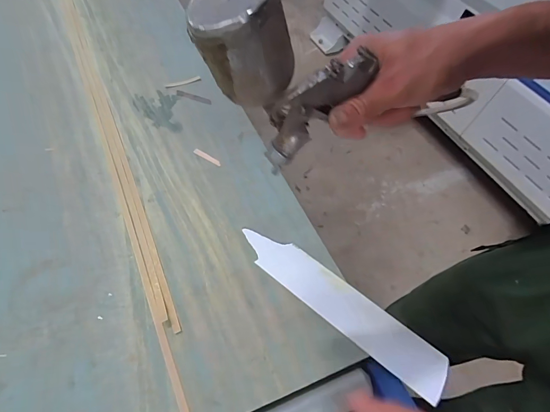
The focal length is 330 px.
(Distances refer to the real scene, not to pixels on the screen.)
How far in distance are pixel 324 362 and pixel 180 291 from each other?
26.4 centimetres

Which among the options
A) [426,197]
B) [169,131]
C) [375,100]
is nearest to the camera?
[375,100]

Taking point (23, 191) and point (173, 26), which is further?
point (173, 26)

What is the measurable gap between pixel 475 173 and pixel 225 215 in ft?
4.473

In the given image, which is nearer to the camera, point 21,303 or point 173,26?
point 21,303

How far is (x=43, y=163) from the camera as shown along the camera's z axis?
67.3cm

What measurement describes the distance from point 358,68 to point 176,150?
54.3 centimetres

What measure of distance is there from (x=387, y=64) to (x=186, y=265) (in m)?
0.466

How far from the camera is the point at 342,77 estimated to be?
299 millimetres

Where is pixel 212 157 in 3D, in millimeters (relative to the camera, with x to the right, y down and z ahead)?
(-145, -110, 743)

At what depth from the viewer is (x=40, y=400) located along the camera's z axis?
17.96 inches

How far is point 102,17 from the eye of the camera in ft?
3.171

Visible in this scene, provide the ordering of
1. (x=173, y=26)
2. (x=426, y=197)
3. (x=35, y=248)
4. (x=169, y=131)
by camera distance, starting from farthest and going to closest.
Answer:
(x=426, y=197) → (x=173, y=26) → (x=169, y=131) → (x=35, y=248)

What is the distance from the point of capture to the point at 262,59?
275 millimetres

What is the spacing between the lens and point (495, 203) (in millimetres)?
1557

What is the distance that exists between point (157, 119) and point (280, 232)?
41.9 cm

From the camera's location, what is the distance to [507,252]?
59.4cm

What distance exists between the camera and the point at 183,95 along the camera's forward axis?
841mm

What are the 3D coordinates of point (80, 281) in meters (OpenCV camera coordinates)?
(-0.345, 0.134, 0.550)

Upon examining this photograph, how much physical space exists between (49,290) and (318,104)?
1.779ft

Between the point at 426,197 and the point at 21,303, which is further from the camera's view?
the point at 426,197

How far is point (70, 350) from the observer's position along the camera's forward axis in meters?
0.495

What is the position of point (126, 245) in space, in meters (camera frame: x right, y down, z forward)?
(-0.287, 0.076, 0.607)
